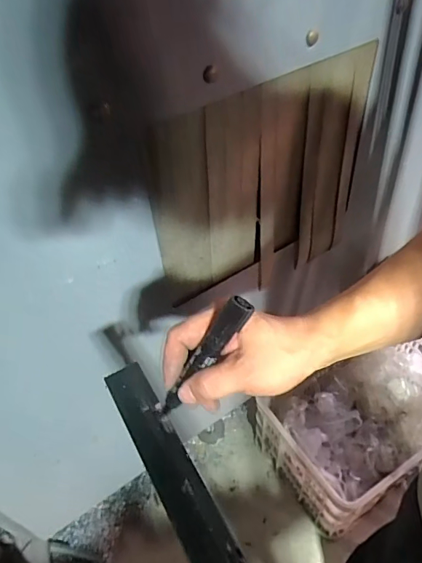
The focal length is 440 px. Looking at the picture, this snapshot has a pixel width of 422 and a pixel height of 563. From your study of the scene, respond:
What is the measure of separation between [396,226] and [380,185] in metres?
0.202

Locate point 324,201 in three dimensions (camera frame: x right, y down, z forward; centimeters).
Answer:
(21.9, -15.4, 84.1)

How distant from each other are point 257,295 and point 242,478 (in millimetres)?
711

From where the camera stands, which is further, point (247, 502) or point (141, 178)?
point (247, 502)

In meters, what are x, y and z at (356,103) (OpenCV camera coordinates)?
(0.243, -0.297, 0.730)

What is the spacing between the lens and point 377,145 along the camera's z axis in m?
0.833

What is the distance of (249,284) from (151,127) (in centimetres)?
39.8

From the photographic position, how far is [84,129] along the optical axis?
47.1 centimetres

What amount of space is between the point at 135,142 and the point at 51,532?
87.3 cm

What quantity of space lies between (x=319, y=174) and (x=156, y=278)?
1.160 feet

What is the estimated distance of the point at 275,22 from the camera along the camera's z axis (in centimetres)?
56.7

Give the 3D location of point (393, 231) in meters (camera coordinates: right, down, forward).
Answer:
(0.461, -0.126, 1.106)

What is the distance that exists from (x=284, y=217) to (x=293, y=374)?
0.485 m

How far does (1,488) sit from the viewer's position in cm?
77.1

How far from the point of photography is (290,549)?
1.153 m

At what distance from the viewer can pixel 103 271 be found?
0.610 metres

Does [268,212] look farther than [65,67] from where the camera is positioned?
Yes

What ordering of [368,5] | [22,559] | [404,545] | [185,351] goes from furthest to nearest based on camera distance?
1. [22,559]
2. [368,5]
3. [404,545]
4. [185,351]

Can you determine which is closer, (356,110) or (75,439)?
(356,110)

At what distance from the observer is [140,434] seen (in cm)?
38.4

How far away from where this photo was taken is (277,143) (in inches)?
26.46

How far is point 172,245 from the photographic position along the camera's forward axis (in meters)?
0.679

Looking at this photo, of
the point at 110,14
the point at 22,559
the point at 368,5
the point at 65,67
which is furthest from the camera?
the point at 22,559
